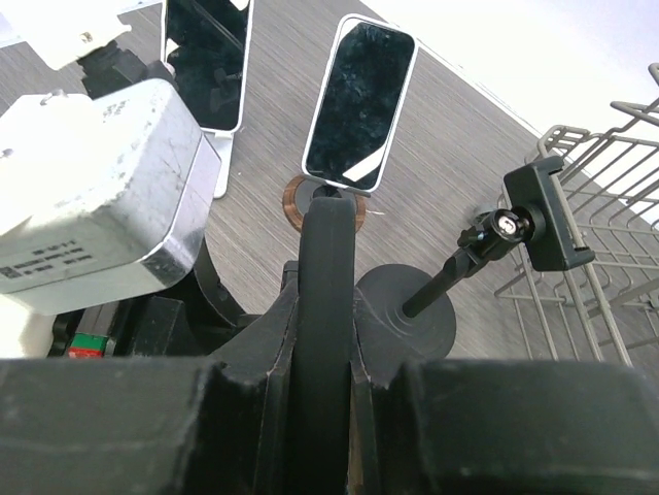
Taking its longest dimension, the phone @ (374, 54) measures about 15 cm.
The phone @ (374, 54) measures 7 cm across.
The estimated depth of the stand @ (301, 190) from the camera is 44 cm.
